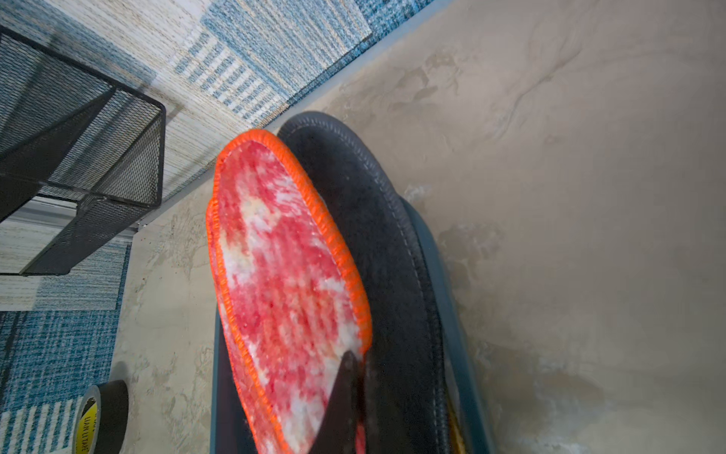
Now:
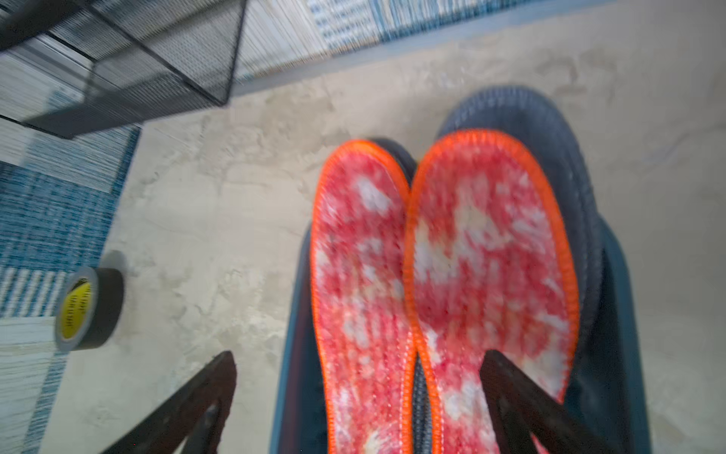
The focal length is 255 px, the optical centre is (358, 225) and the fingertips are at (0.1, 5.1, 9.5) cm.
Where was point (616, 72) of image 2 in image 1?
[455, 64]
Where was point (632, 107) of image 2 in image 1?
[474, 89]
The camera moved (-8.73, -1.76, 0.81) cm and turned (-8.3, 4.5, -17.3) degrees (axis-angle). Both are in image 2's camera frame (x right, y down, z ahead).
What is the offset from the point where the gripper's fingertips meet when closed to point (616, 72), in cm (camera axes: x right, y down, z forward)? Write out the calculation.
Same point in image 1: (455, 64)
Lens distortion: small
Corrected for the turn = (455, 64) rotated by (8.3, -4.5, 17.3) degrees = (493, 52)
Parallax in x = 493 - 616 = -123 px
Pixels from centre = 493 - 358 = 135 px
Depth = (focal length · move right - pixels from centre · move ahead) / parallax = (255 · (-8.73) - 135 · 0.81) / (-123) = (-2226.15 - 109.35) / (-123) = -2335.5 / (-123) = 19.0 cm
Right of the camera ≈ 19.3 cm
Down from the camera ≈ -10.6 cm
Offset = (right, down, depth) - fingertips = (19.3, -10.6, 19.0) - (0.1, 5.1, 9.5) = (19.2, -15.7, 9.5) cm
Is that point where the fingertips would close? no
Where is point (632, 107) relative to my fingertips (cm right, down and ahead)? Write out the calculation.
Same point in image 1: (474, 89)
Lens distortion: small
Corrected for the turn = (474, 89) rotated by (8.3, -4.5, 17.3) degrees = (501, 86)
Parallax in x = 501 - 632 = -131 px
Pixels from centre = 501 - 358 = 143 px
Depth = (focal length · move right - pixels from centre · move ahead) / parallax = (255 · (-8.73) - 143 · 0.81) / (-131) = (-2226.15 - 115.83) / (-131) = -2341.98 / (-131) = 17.9 cm
Right of the camera ≈ 19.3 cm
Down from the camera ≈ -7.7 cm
Offset = (right, down, depth) - fingertips = (19.3, -7.7, 17.9) - (0.1, 5.1, 9.5) = (19.2, -12.8, 8.4) cm
Is that point where the fingertips would close? no
